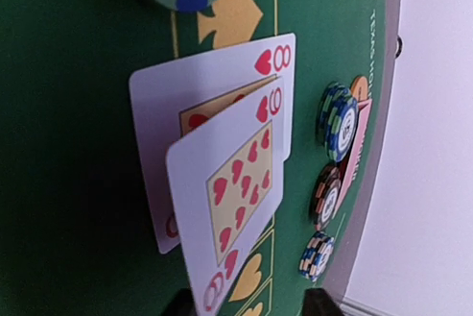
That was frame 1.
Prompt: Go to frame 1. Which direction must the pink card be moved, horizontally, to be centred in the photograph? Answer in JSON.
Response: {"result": "left"}

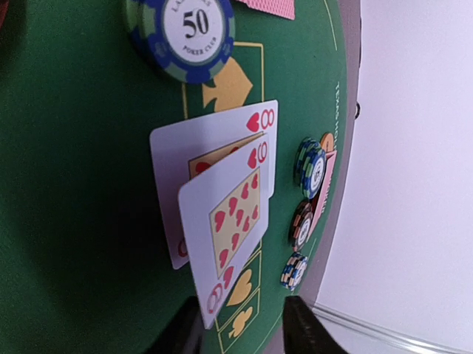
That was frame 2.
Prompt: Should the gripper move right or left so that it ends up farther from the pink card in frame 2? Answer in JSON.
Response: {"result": "left"}

